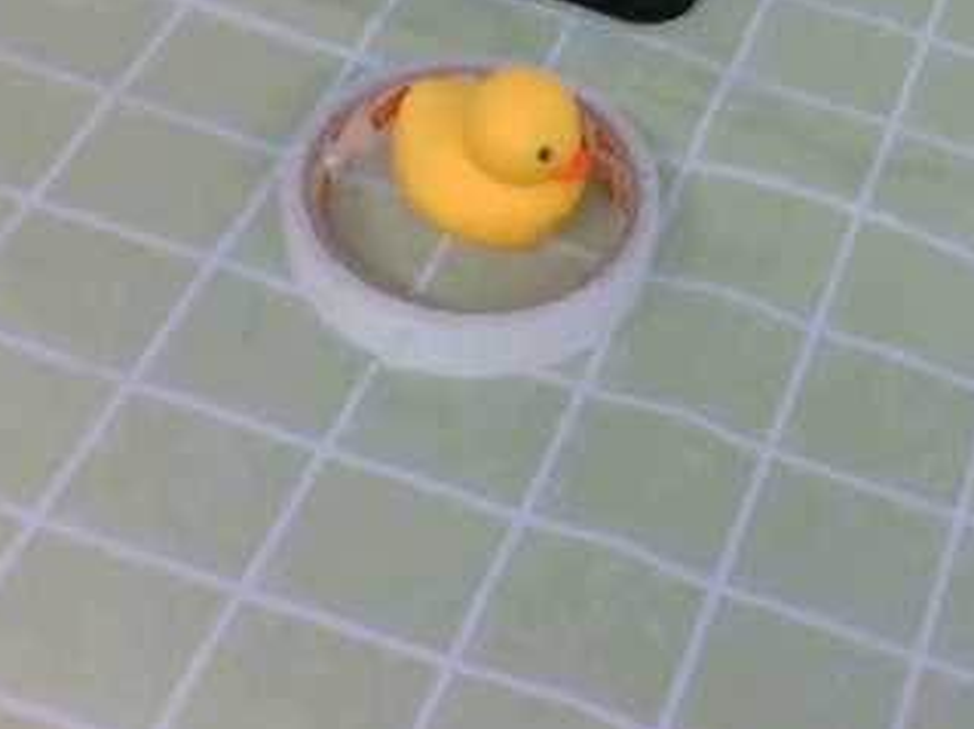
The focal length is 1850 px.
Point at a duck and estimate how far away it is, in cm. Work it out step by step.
Position in the image: (488, 151)
Edges: (393, 157), (589, 157)
Span in pixels = 589 - 393 = 196 px
Physical span ≈ 4.9 cm
Depth = focal length * physical span / span in pixels = 1850 * 4.9 / 196 = 46.2 cm
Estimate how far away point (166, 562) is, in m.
0.401
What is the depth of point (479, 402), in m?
0.438
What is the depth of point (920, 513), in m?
0.437
